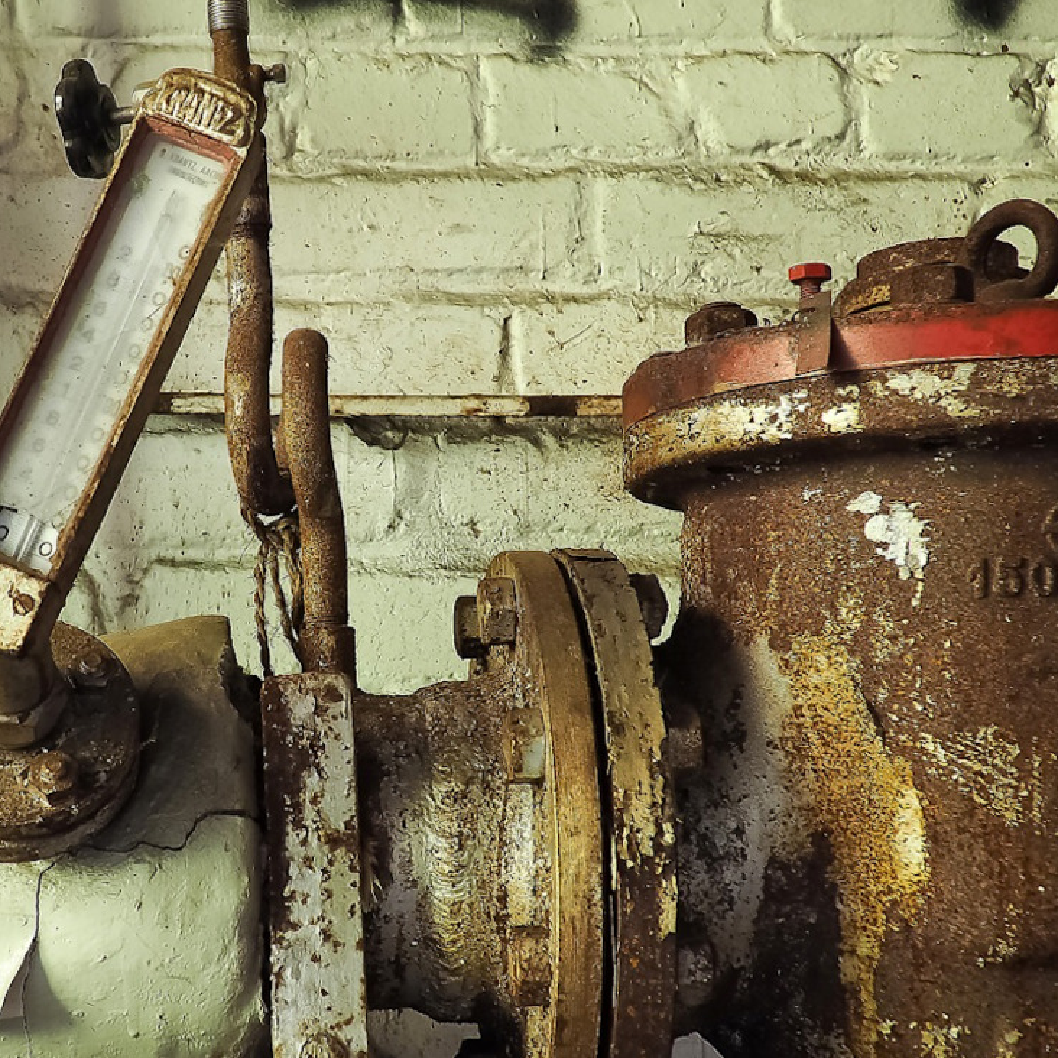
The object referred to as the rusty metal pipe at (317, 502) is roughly 18.3 cm long.
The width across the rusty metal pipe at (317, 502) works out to 2.2 cm.
